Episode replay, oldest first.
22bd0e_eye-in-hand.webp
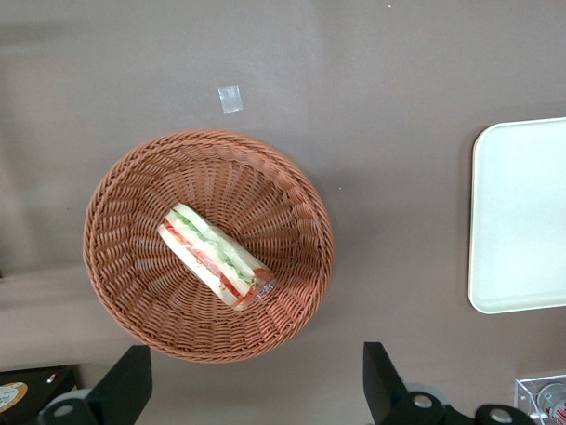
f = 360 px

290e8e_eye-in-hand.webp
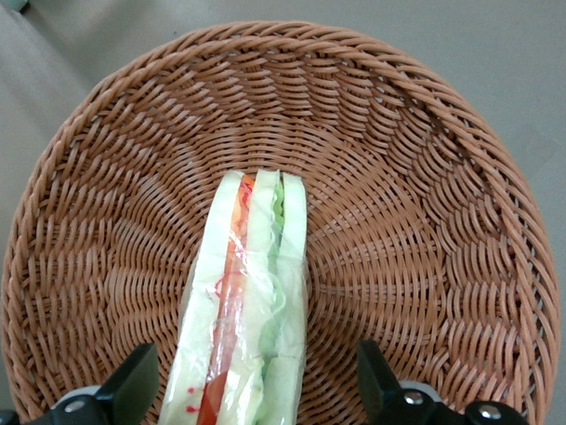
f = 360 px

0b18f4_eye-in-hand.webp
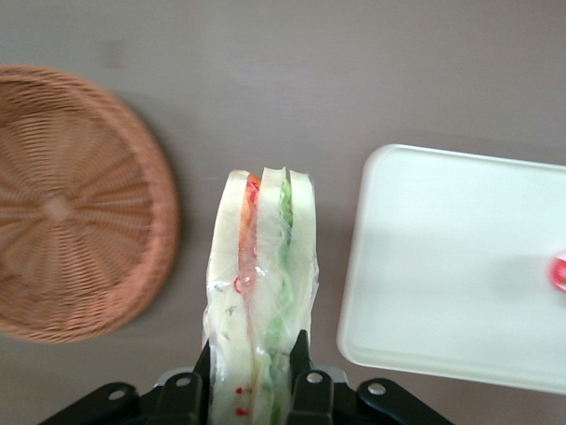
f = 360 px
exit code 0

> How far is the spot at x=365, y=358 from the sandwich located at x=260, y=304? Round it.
Around 35 cm.
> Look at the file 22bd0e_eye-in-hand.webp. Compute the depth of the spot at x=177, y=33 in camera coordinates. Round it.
Around 43 cm.
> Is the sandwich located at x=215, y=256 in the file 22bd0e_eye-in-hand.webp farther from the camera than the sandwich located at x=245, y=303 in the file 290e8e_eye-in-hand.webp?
Yes.
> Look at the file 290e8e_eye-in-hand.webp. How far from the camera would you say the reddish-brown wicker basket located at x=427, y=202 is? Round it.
Around 21 cm.
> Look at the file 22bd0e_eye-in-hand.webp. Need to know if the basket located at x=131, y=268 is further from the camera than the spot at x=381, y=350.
Yes.
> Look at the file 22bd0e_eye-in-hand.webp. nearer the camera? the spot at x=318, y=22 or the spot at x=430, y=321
The spot at x=318, y=22.
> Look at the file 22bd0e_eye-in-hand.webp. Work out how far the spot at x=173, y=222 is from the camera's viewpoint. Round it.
Around 43 cm.
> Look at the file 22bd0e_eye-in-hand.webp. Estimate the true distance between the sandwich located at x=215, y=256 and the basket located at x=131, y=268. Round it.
Around 15 cm.
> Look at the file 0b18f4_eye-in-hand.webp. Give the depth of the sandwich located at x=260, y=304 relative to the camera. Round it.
Around 14 cm.
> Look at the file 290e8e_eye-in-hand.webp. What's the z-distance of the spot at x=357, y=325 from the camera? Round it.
Around 22 cm.
